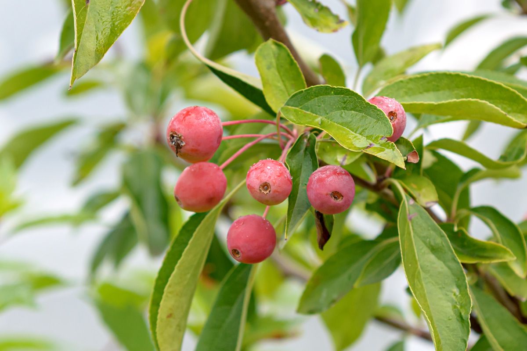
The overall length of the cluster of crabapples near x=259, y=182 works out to 6.5 cm.
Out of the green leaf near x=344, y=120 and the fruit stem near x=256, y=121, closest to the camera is the green leaf.
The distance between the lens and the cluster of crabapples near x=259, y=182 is 22.4 cm.
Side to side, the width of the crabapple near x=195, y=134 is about 1.6 cm.
